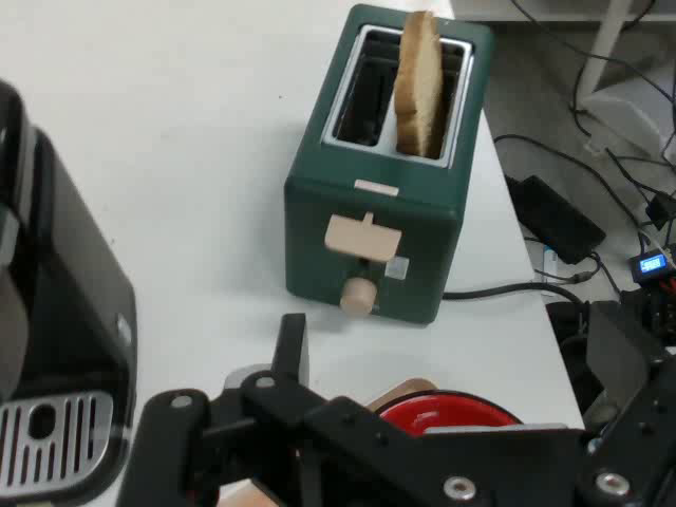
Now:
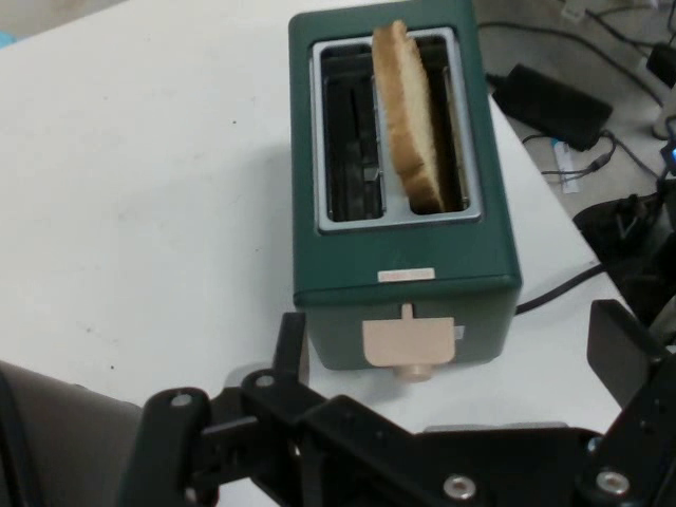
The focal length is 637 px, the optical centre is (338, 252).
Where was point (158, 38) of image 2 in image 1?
[241, 20]
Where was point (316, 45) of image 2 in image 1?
[365, 26]
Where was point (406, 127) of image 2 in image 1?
[411, 77]
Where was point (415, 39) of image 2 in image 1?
[442, 43]
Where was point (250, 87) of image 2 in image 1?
[302, 75]
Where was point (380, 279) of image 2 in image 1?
[356, 185]
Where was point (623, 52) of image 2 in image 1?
[629, 193]
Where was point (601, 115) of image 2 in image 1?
[594, 237]
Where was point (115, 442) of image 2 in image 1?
[103, 264]
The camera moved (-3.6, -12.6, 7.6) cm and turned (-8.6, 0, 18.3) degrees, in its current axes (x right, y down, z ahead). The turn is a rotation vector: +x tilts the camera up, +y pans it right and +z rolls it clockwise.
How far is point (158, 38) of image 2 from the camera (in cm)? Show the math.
Match in image 1: (241, 20)
Lens distortion: small
Corrected for the turn = (241, 20) rotated by (8.6, 0, -18.3) degrees = (147, -47)
Disparity in y = -47 - 38 = -85 px
Pixels from centre = -47 - 252 = -299 px
Depth = (focal length · move down - pixels from centre · move ahead) / disparity = (637 · (-12.6) - (-299) · 7.6) / (-85) = (-8026.2 - (-2272.4)) / (-85) = -5753.8 / (-85) = 67.7 cm
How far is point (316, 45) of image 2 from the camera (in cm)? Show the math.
Match in image 1: (365, 26)
Lens distortion: small
Corrected for the turn = (365, 26) rotated by (8.6, 0, -18.3) degrees = (274, -84)
Disparity in y = -84 - 45 = -129 px
Pixels from centre = -84 - 252 = -336 px
Depth = (focal length · move down - pixels from centre · move ahead) / disparity = (637 · (-12.6) - (-336) · 7.6) / (-129) = (-8026.2 - (-2553.6)) / (-129) = -5472.6 / (-129) = 42.4 cm
